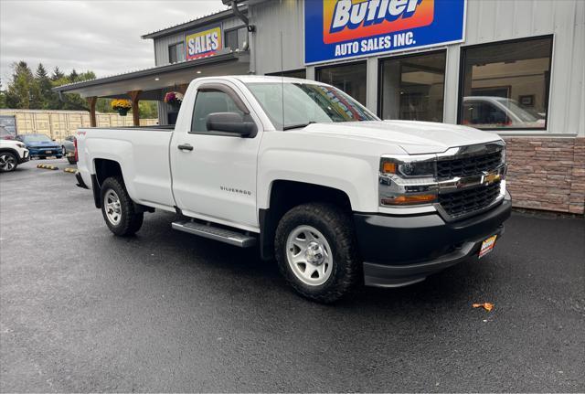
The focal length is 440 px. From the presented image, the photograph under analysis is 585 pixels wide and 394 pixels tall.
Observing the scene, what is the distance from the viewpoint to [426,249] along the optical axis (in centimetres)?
336

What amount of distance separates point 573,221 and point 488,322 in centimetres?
434

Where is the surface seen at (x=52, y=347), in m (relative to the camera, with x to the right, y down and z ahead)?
(-1.79, 1.12, 3.31)

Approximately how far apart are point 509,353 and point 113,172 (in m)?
5.60

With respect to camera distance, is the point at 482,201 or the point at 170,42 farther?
the point at 170,42

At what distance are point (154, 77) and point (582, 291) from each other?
15365 mm

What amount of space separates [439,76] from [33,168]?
701 inches

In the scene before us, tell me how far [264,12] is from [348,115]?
315 inches

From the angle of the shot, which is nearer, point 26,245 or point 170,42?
point 26,245

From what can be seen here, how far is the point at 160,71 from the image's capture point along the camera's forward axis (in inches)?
613

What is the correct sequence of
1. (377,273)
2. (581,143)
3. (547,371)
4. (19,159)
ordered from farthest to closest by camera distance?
(19,159) > (581,143) > (377,273) > (547,371)

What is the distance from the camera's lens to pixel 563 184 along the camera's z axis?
23.5 feet

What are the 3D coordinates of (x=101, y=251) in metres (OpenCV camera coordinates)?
(-2.48, 0.71, 5.79)

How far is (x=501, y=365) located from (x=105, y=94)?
76.3 ft

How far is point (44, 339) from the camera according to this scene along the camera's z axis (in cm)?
344

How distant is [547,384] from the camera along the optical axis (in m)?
2.76

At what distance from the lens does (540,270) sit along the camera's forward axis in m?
4.78

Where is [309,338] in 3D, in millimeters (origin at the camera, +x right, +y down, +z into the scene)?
(128, 1075, 3373)

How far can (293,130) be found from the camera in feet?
13.3

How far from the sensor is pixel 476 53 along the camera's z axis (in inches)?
320

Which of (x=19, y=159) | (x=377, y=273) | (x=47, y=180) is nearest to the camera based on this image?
(x=377, y=273)

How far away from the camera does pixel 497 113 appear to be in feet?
26.7

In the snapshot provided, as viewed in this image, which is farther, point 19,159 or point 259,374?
point 19,159
